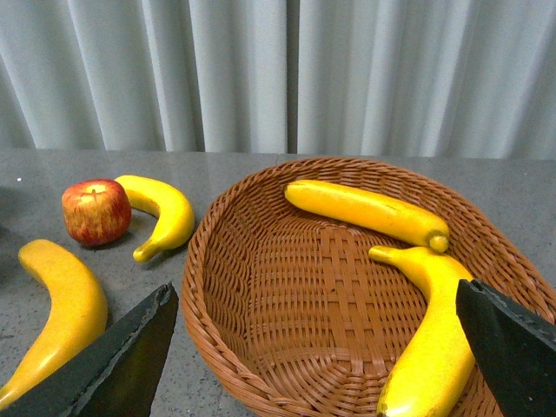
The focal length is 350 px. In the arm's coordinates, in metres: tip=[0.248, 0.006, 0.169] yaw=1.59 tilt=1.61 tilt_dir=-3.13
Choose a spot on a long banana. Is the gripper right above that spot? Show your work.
Long banana: at (429, 375)
Where the gripper would land: below the picture
Offset right in the picture ~ 0.073 m
Offset up in the picture ~ 0.047 m
Picture right, in the arm's axes = (cos(yaw), sin(yaw)) = (cos(1.59), sin(1.59)) = (-0.019, 1.000)
Picture up, in the arm's axes = (-sin(yaw), cos(yaw)) = (-1.000, -0.019)
Move = offset right * picture right + offset up * picture up = 0.073 * (-0.019, 1.000) + 0.047 * (-1.000, -0.019) = (-0.048, 0.072) m
New position = tip + move = (0.248, 0.006) + (-0.048, 0.072) = (0.200, 0.078) m
Distance to move = sqrt((-0.048)**2 + 0.072**2) = 0.087 m
Lined up (within 0.02 m)? 0.087 >= 0.02, so no
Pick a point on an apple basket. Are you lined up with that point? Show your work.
Apple basket: at (301, 325)
Where the gripper would land: below the picture
Offset right in the picture ~ 0.007 m
Offset up in the picture ~ 0.123 m
Picture right, in the arm's axes = (cos(yaw), sin(yaw)) = (cos(1.59), sin(1.59)) = (-0.019, 1.000)
Picture up, in the arm's axes = (-sin(yaw), cos(yaw)) = (-1.000, -0.019)
Move = offset right * picture right + offset up * picture up = 0.007 * (-0.019, 1.000) + 0.123 * (-1.000, -0.019) = (-0.123, 0.005) m
New position = tip + move = (0.248, 0.006) + (-0.123, 0.005) = (0.125, 0.011) m
Distance to move = sqrt((-0.123)**2 + 0.005**2) = 0.123 m
Lined up (within 0.02 m)? 0.123 >= 0.02, so no
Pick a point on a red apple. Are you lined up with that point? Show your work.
Red apple: at (95, 204)
Where the gripper would land: below the picture
Offset right in the picture ~ -0.198 m
Offset up in the picture ~ 0.242 m
Picture right, in the arm's axes = (cos(yaw), sin(yaw)) = (cos(1.59), sin(1.59)) = (-0.019, 1.000)
Picture up, in the arm's axes = (-sin(yaw), cos(yaw)) = (-1.000, -0.019)
Move = offset right * picture right + offset up * picture up = -0.198 * (-0.019, 1.000) + 0.242 * (-1.000, -0.019) = (-0.238, -0.203) m
New position = tip + move = (0.248, 0.006) + (-0.238, -0.203) = (0.010, -0.197) m
Distance to move = sqrt((-0.238)**2 + (-0.203)**2) = 0.313 m
Lined up (within 0.02 m)? 0.313 >= 0.02, so no
